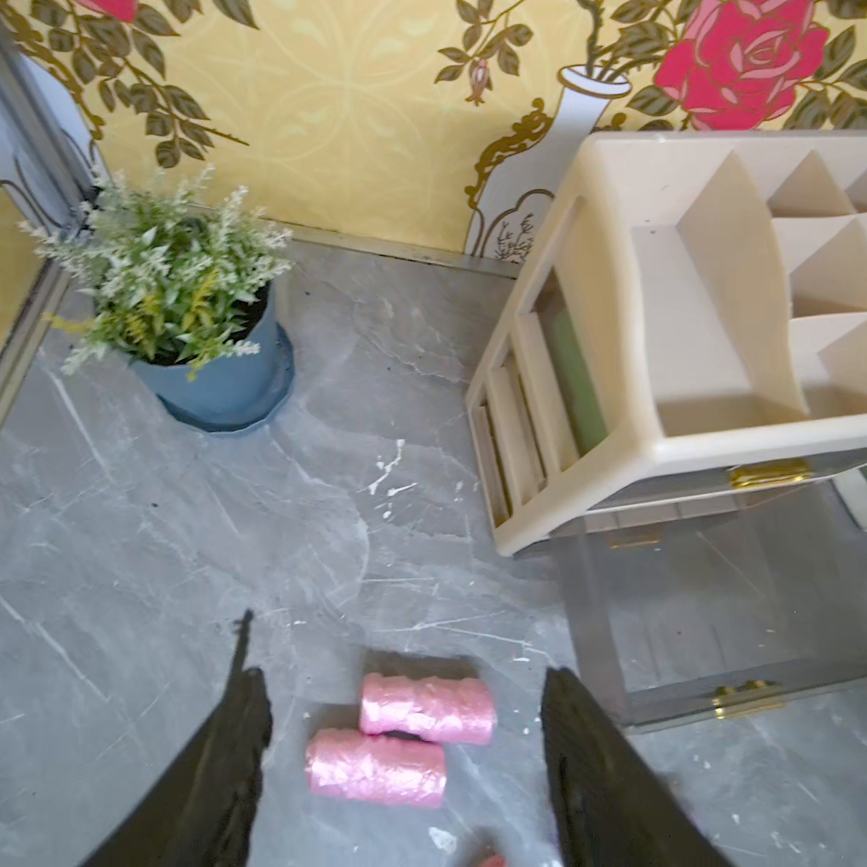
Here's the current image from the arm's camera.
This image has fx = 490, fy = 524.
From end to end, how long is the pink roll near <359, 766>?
10.0 centimetres
